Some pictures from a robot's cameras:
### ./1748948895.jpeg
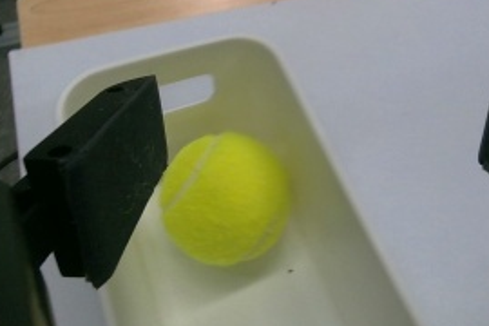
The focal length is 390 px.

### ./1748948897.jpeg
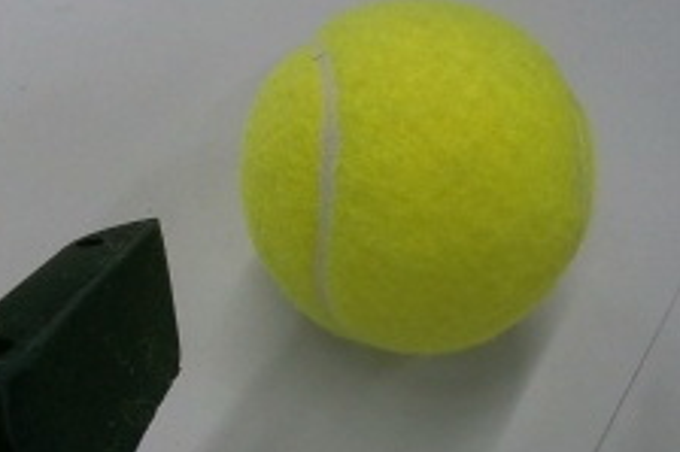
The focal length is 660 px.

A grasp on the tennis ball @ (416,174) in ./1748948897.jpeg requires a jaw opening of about 5.9 cm.
